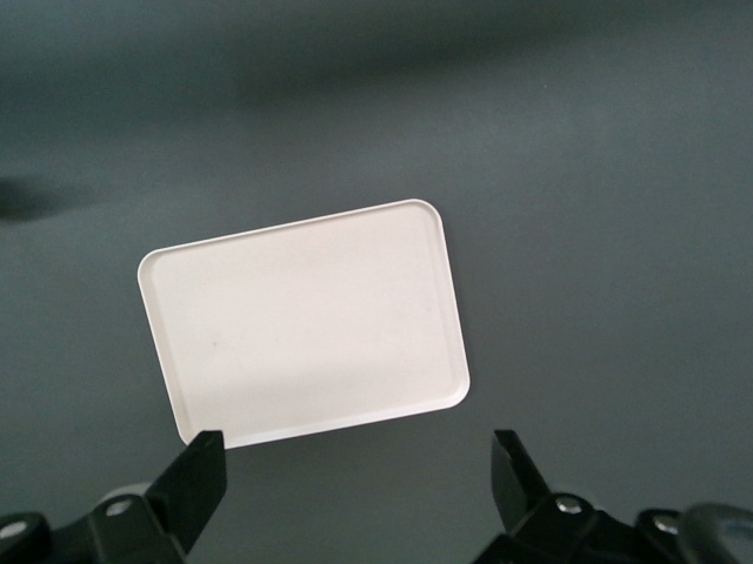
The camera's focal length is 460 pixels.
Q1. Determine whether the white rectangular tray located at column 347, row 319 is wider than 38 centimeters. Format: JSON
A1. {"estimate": false}

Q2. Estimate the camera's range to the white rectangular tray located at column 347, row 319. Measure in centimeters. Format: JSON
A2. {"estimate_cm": 57.5}

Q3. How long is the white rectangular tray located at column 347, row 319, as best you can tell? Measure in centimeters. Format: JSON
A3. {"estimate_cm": 38.4}

